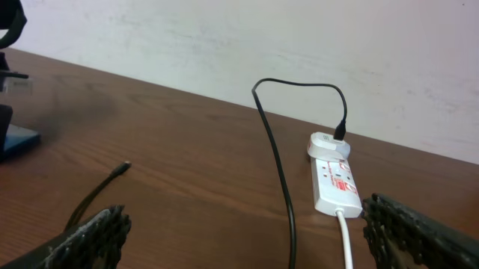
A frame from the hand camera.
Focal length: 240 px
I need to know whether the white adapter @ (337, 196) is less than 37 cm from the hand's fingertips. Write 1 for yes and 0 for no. 1
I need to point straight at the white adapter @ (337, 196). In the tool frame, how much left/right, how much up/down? 14.0 cm to the right / 15.3 cm down
